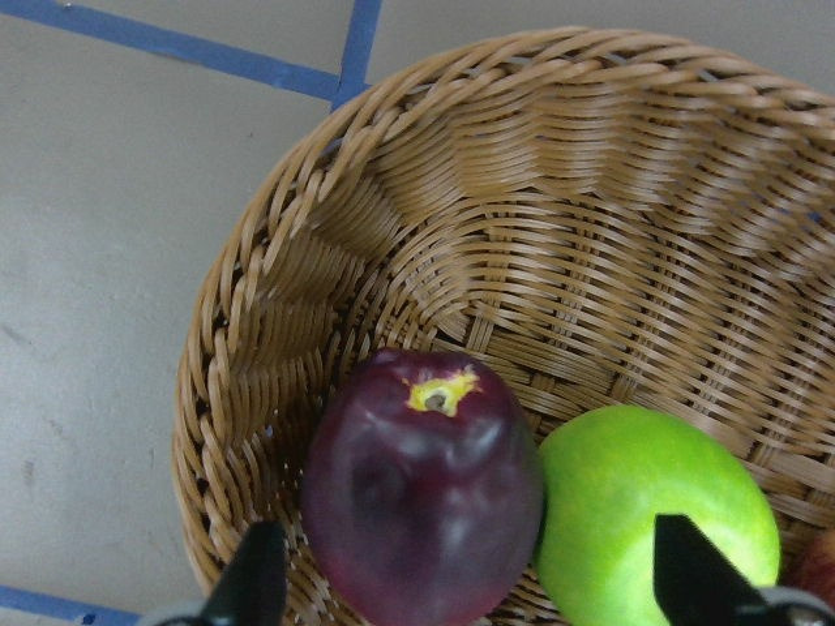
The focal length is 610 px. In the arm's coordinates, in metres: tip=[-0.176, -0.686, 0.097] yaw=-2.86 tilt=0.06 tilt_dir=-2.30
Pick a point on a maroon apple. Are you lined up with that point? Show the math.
Maroon apple: pixel (422, 485)
Spot straight below the gripper: (461, 520)
Error right in the picture: about -0.011 m
Error up in the picture: about 0.010 m
Picture right, in the arm's axes = (cos(yaw), sin(yaw)) = (cos(-2.86), sin(-2.86)) = (-0.961, -0.278)
Picture up, in the arm's axes = (-sin(yaw), cos(yaw)) = (0.278, -0.961)
Move = error right * picture right + error up * picture up = -0.011 * (-0.961, -0.278) + 0.010 * (0.278, -0.961) = (0.013, -0.007) m
Target = tip + move = (-0.176, -0.686) + (0.013, -0.007) = (-0.163, -0.693) m
Length of the move = sqrt(0.013^2 + (-0.007)^2) = 0.015 m
Lined up (within 0.02 m)? 0.015 < 0.02, so yes
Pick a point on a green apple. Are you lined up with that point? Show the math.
Green apple: pixel (624, 463)
Spot straight below the gripper: (461, 520)
Error right in the picture: about 0.052 m
Error up in the picture: about 0.009 m
Picture right, in the arm's axes = (cos(yaw), sin(yaw)) = (cos(-2.86), sin(-2.86)) = (-0.961, -0.278)
Picture up, in the arm's axes = (-sin(yaw), cos(yaw)) = (0.278, -0.961)
Move = error right * picture right + error up * picture up = 0.052 * (-0.961, -0.278) + 0.009 * (0.278, -0.961) = (-0.047, -0.023) m
Target = tip + move = (-0.176, -0.686) + (-0.047, -0.023) = (-0.223, -0.709) m
Length of the move = sqrt((-0.047)^2 + (-0.023)^2) = 0.052 m
Lined up (within 0.02 m)? 0.052 >= 0.02, so no
